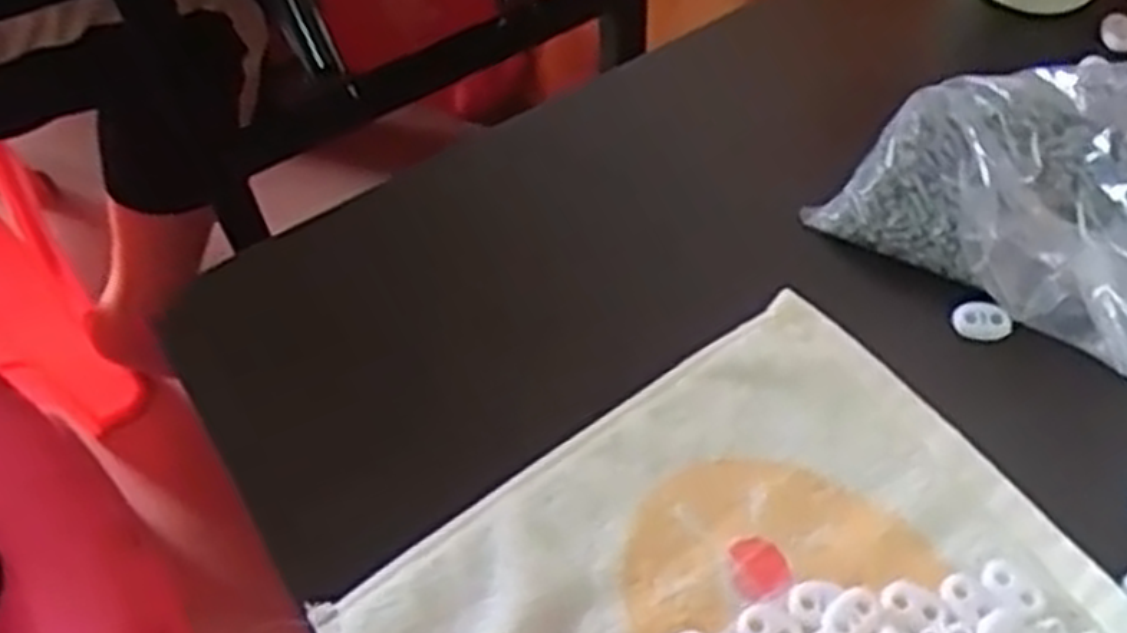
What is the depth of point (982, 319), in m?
0.455
